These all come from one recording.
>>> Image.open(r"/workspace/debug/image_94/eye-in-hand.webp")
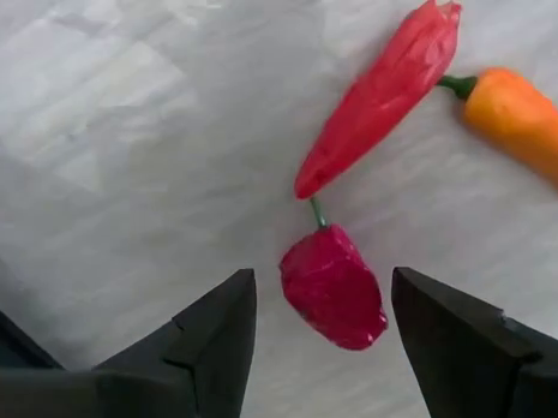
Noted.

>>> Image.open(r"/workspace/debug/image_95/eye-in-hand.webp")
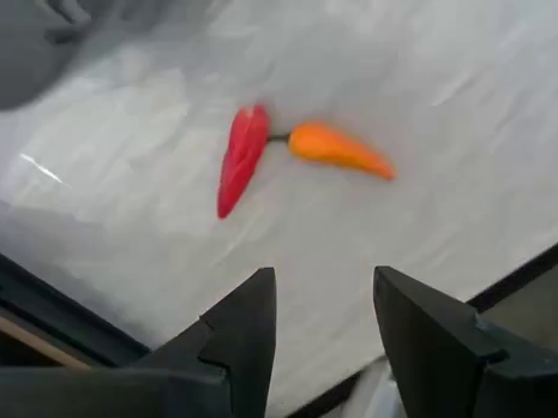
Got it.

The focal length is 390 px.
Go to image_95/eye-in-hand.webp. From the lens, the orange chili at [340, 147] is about 166 millimeters away.
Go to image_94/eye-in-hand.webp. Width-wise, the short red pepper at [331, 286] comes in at 22 millimeters.
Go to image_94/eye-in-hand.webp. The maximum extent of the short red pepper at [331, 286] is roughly 34 millimeters.
